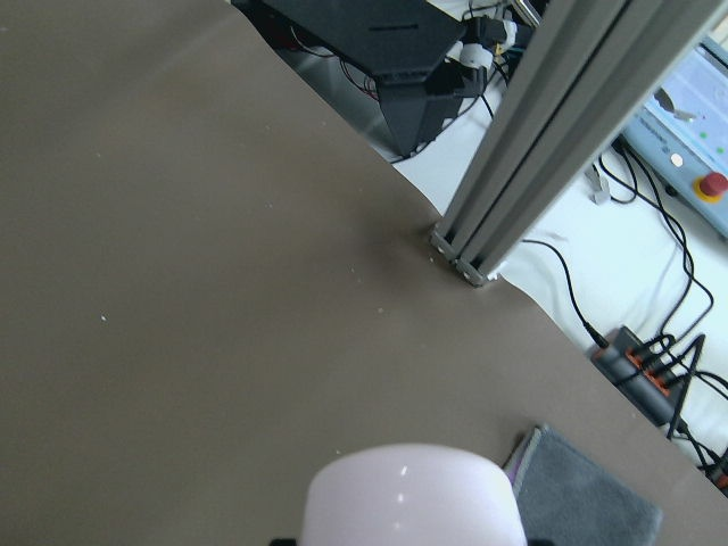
From the viewpoint of this photo, point (124, 502) is 40.5 cm away.
Depth comparison of point (98, 240) and point (543, 192): the farther is point (98, 240).
The Euclidean distance from point (107, 263) to point (543, 192) measures 37.2 cm.
